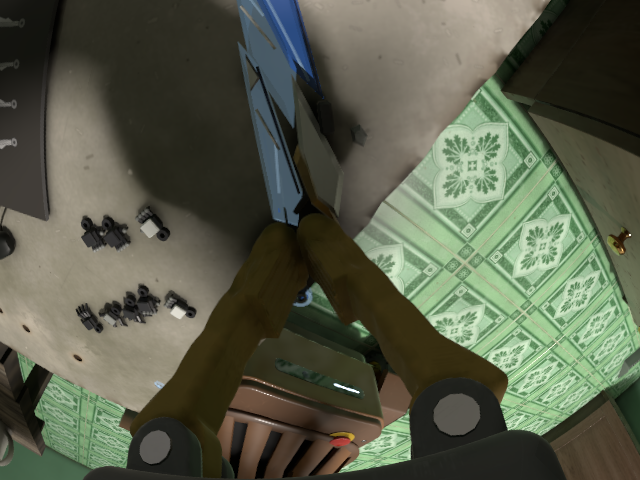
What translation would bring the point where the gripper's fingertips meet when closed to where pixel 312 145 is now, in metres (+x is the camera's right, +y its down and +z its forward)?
(0.005, -0.036, -0.028)

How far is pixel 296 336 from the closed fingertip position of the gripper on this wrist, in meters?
0.367

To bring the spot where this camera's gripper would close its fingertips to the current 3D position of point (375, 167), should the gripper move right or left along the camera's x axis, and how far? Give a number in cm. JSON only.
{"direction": "right", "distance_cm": 2.9}

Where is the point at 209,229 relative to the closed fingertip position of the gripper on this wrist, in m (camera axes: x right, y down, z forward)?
(-0.041, -0.007, -0.003)

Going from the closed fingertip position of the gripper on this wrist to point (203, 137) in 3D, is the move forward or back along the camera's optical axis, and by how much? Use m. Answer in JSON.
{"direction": "back", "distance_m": 0.023}

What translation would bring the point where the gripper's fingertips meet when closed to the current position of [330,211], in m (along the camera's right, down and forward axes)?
(0.011, -0.014, -0.012)

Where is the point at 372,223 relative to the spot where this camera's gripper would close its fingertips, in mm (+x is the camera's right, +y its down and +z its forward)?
(85, -27, 330)

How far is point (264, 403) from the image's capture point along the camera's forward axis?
0.371 metres

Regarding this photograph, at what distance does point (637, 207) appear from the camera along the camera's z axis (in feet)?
0.697

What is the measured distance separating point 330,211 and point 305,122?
3.7cm

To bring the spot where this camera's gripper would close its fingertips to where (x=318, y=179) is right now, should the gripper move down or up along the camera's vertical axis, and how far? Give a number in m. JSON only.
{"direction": "up", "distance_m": 0.025}

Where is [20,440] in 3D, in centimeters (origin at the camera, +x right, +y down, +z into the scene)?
(-63.4, 42.4, 35.7)

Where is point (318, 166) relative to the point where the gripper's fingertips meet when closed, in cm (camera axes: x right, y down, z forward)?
(0.7, -2.9, -2.4)

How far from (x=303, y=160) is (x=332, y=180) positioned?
13 mm

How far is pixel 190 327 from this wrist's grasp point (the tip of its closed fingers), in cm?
8.5

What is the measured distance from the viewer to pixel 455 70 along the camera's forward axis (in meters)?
0.102

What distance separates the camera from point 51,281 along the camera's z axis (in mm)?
145

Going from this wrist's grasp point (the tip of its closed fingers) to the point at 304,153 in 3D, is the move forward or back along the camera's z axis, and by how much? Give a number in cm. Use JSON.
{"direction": "back", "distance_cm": 2.6}

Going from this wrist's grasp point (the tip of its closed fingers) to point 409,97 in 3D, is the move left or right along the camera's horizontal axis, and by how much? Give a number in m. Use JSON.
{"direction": "right", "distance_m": 0.041}
